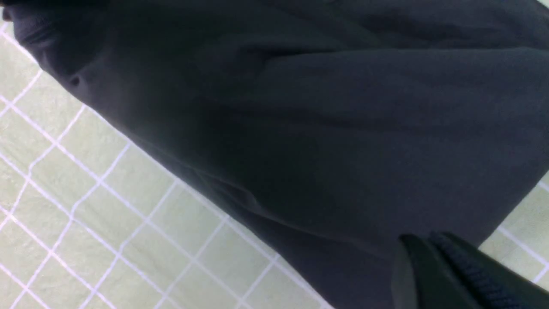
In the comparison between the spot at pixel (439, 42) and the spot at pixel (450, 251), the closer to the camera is the spot at pixel (450, 251).
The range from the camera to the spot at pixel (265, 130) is 267 mm.
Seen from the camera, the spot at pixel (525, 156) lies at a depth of 252 mm.
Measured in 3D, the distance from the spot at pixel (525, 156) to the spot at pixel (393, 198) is 89 mm.
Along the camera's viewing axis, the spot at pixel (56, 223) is 314 mm out.
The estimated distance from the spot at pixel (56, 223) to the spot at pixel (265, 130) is 190 mm.
